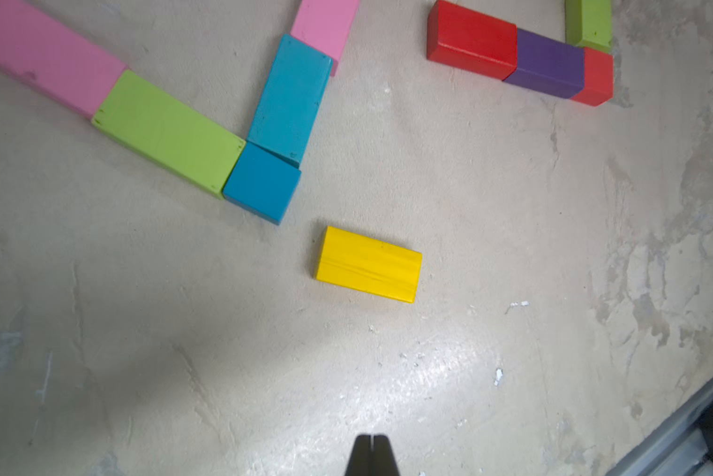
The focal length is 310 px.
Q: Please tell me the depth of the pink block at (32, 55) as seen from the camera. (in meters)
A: Close to 0.134 m.
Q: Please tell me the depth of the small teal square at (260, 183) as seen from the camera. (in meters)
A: Close to 0.160 m.
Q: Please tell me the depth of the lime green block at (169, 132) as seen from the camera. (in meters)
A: Close to 0.149 m.
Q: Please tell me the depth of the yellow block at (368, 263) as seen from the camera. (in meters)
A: Close to 0.177 m.
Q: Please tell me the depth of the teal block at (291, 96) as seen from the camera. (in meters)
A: Close to 0.168 m.
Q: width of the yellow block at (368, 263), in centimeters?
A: 2.9 cm, roughly.
